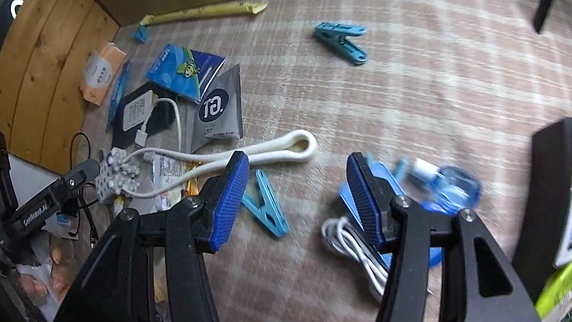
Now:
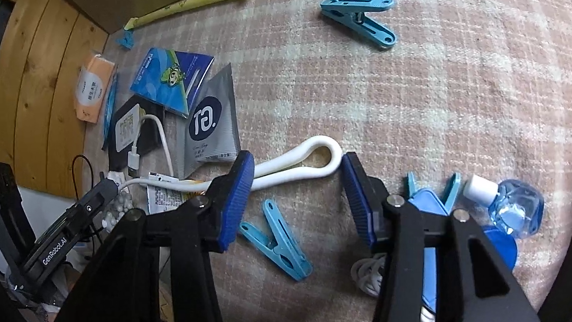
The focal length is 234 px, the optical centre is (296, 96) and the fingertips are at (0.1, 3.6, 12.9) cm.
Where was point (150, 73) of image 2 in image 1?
[167, 65]
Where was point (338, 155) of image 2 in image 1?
[313, 144]
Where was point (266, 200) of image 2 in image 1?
[258, 170]
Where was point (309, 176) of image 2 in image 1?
[291, 159]
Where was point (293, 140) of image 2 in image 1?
[284, 125]
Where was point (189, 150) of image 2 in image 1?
[198, 129]
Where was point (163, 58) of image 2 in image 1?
[180, 54]
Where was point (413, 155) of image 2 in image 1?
[372, 141]
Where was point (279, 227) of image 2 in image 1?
[267, 191]
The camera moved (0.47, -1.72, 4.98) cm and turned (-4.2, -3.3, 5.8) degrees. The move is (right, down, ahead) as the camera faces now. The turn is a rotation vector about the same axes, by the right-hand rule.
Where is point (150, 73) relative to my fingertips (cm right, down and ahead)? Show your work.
Match in image 1: (167, 65)
Lens distortion: too large to triangulate
Depth: about 21.0 cm
Right of the camera: about -15.3 cm
Down from the camera: about -2.4 cm
Offset = (right, down, depth) - fingertips = (-15.3, -2.4, 21.0) - (0.1, 3.6, 12.9) = (-15.4, -6.0, 8.1) cm
Between the fingers? no
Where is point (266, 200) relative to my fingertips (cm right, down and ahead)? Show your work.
Match in image 1: (258, 170)
Lens distortion: too large to triangulate
Depth: about 13.5 cm
Right of the camera: about -1.9 cm
Down from the camera: about 6.5 cm
Offset = (right, down, depth) - fingertips = (-1.9, 6.5, 13.5) - (0.1, 3.6, 12.9) = (-2.0, 2.9, 0.6) cm
Between the fingers? no
